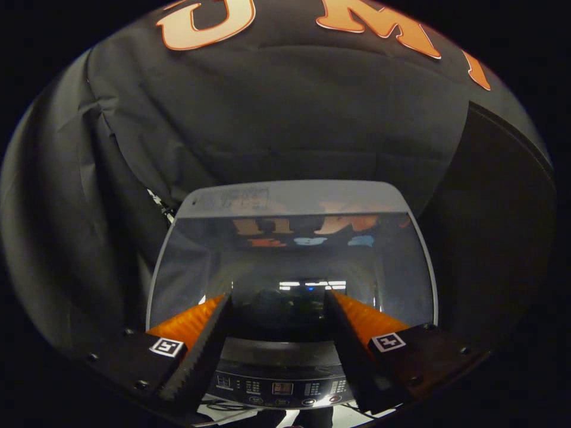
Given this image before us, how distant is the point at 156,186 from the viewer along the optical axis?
1.874 feet

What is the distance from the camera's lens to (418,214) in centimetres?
65.3

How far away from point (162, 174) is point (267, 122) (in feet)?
1.377

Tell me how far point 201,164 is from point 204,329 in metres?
0.584

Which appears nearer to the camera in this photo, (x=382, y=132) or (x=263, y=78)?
(x=263, y=78)

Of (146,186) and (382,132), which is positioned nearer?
(382,132)

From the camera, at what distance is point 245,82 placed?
357 millimetres

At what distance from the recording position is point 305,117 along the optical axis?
1.422ft

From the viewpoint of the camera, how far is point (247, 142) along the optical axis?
0.500 metres

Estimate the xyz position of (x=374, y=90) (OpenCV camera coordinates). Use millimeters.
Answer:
(232, -361, 345)

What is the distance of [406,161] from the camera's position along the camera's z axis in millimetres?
491

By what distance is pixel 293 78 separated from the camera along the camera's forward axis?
346mm

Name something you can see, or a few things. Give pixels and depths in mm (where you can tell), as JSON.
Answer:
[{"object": "washing machine lid", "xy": [292, 261]}, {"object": "booth wall", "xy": [277, 118], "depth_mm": 441}]

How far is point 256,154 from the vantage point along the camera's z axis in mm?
528

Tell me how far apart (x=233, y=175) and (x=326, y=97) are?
1.276 ft

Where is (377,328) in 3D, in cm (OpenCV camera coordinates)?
(5.8, 7.9, 8.5)

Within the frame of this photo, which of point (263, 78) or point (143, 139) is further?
point (143, 139)

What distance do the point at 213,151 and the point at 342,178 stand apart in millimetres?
405
